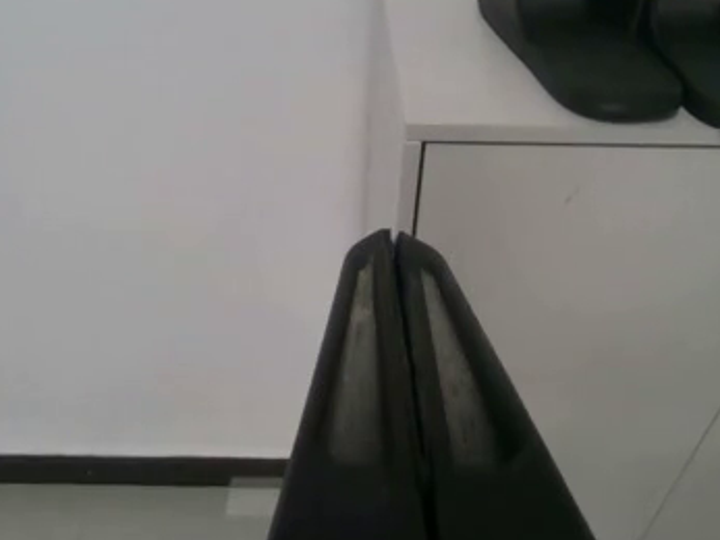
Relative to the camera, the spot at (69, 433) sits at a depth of 90.1 centimetres.
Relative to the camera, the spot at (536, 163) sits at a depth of 35.4 centimetres.
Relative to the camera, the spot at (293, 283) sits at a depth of 75.2 centimetres.
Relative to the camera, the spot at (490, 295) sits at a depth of 41.2 centimetres.
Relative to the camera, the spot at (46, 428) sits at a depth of 89.6 centimetres.
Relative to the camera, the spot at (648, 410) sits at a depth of 50.0 centimetres.
